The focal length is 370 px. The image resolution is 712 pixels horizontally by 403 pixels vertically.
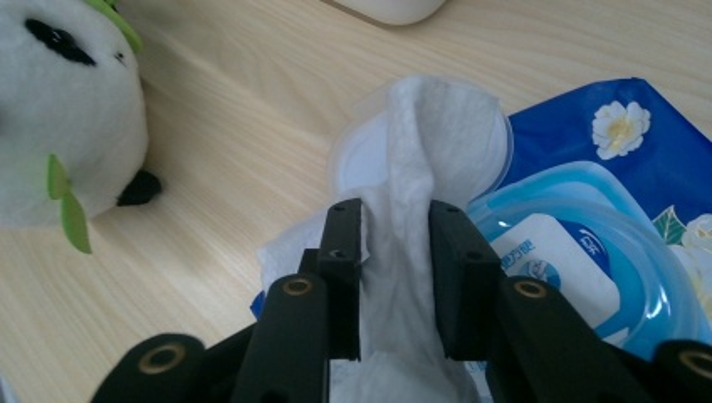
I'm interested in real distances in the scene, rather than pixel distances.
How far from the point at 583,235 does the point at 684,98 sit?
121 mm

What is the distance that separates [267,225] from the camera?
0.218 metres

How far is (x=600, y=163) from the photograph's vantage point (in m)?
0.148

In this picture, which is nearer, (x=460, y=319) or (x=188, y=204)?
(x=460, y=319)

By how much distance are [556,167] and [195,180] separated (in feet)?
0.681

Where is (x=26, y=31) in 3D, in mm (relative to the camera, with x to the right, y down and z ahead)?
(-142, -73, 156)

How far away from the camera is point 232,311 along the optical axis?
0.206m

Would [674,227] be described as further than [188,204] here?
No

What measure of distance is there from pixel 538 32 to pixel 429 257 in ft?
0.641

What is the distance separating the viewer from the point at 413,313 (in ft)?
0.304

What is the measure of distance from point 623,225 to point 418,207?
90mm

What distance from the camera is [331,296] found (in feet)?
0.245

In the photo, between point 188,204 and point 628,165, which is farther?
point 188,204

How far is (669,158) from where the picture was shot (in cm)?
13.6

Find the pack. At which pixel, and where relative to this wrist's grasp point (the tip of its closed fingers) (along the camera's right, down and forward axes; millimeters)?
(607, 187), offset (92, -12, 33)

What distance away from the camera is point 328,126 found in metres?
0.231

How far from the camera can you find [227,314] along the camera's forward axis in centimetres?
20.6

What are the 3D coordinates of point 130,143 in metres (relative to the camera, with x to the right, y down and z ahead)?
(-0.126, -0.032, 0.203)

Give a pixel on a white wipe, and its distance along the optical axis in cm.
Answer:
(437, 126), 13.6 cm
